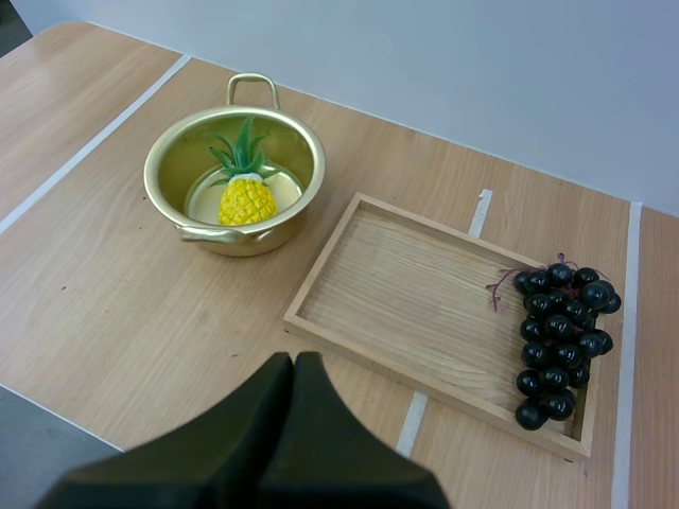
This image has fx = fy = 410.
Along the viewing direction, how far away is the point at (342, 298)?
38.4 centimeters

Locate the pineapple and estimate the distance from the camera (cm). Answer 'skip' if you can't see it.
(246, 197), 38.1 centimeters

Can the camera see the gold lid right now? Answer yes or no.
no

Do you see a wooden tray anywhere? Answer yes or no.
yes

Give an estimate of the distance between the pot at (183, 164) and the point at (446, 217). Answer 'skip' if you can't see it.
28.2 centimeters

